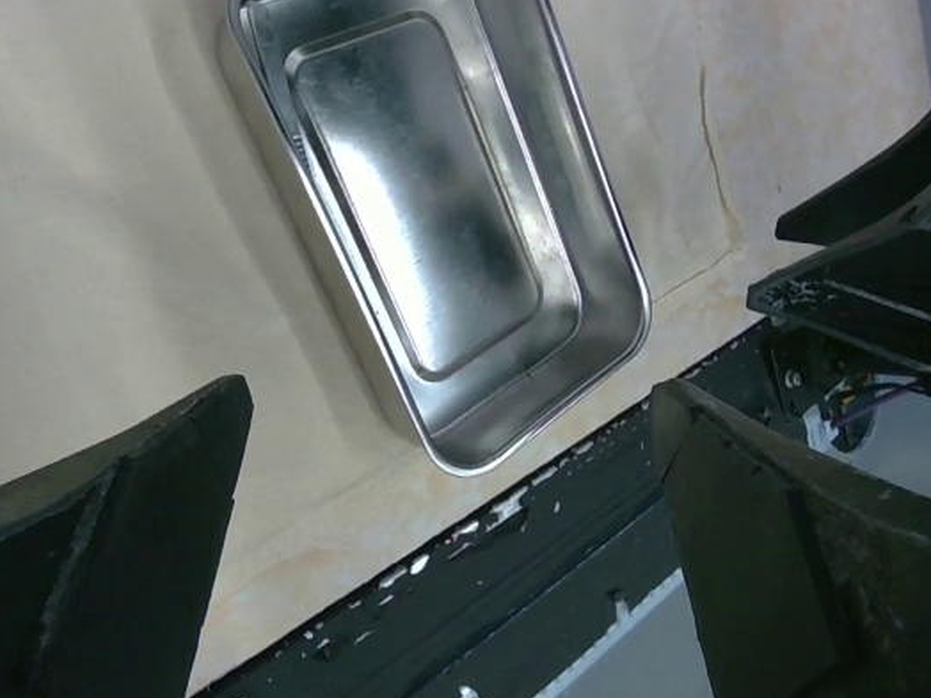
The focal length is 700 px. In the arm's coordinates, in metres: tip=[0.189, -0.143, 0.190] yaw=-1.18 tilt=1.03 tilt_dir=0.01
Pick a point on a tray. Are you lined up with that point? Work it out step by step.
Tray: pixel (395, 63)
Where the gripper would land if lowered straight down: (241, 369)
Error right in the image ≈ 0.073 m
Error up in the image ≈ 0.148 m
Image right, in the arm's axes = (cos(yaw), sin(yaw)) = (cos(-1.18), sin(-1.18)) = (0.381, -0.925)
Image up, in the arm's axes = (-sin(yaw), cos(yaw)) = (0.925, 0.381)
Move = error right · image right + error up · image up = 0.073 · (0.381, -0.925) + 0.148 · (0.925, 0.381) = (0.165, -0.011) m
New position = tip + move = (0.189, -0.143) + (0.165, -0.011) = (0.354, -0.154) m
Distance to move = √(0.165² + (-0.011)²) = 0.165 m
Lined up (within 0.02 m)? 0.165 ≥ 0.02, so no
